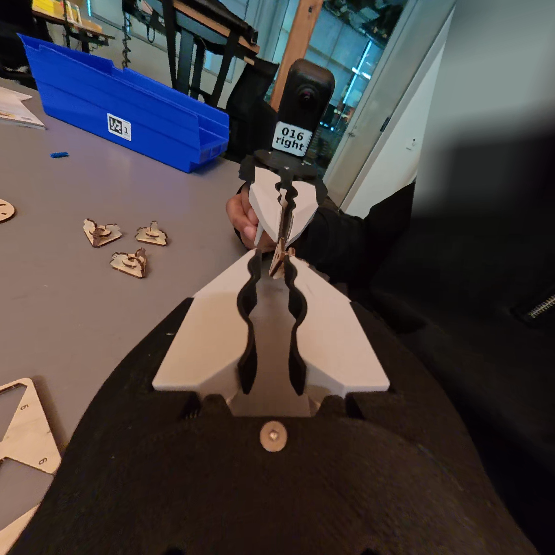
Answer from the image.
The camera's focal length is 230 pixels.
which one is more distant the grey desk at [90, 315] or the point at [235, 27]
The point at [235, 27].
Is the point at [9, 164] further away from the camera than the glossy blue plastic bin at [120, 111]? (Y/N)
N.
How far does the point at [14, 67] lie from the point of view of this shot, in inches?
60.8 in.
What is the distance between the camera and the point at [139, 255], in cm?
22.3 cm.
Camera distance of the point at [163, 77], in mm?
4819 mm.
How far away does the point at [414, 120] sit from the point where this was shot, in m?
2.379 m.
